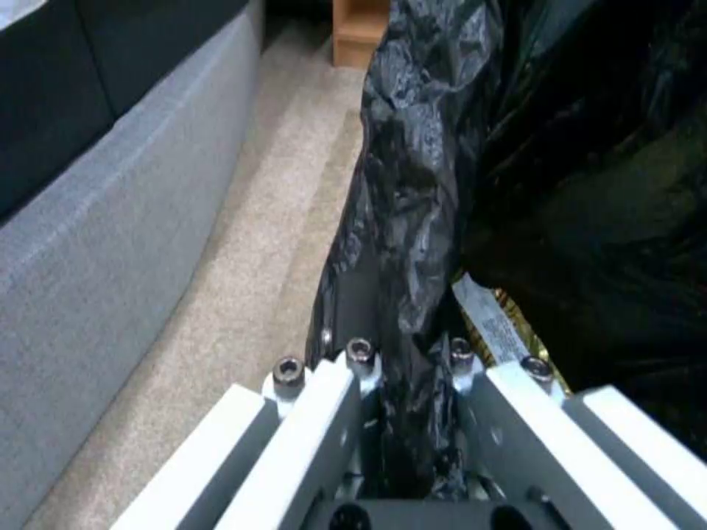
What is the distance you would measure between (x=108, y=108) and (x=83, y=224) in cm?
10.7

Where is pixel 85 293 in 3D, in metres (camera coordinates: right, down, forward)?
(-0.250, 0.020, 0.334)

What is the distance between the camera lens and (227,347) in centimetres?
44.5

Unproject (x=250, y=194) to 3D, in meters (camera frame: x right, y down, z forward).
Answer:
(-0.180, -0.093, 0.631)

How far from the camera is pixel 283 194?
635 millimetres

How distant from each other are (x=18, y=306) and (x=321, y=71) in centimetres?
82.2

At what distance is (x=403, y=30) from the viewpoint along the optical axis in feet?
0.39

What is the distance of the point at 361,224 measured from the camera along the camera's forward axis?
0.13 meters

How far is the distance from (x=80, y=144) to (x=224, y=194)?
0.892 feet

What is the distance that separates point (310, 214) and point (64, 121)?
342 mm

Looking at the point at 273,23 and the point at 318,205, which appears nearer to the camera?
the point at 318,205

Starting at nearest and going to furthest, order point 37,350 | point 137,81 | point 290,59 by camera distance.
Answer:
point 37,350 < point 137,81 < point 290,59

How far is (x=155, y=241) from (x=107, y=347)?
0.330 feet

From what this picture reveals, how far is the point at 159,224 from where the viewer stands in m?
0.42

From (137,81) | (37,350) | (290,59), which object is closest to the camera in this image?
(37,350)

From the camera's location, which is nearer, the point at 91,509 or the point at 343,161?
the point at 91,509

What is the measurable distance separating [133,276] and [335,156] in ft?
1.37

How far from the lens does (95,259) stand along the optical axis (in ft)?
1.11

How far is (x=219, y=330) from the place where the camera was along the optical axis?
0.46 metres

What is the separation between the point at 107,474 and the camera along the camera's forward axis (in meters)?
0.35

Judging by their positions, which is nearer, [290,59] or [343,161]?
[343,161]

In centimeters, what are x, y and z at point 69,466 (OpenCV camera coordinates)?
(-28.1, 15.0, 35.5)

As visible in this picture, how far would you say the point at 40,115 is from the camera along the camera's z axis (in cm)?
29.7
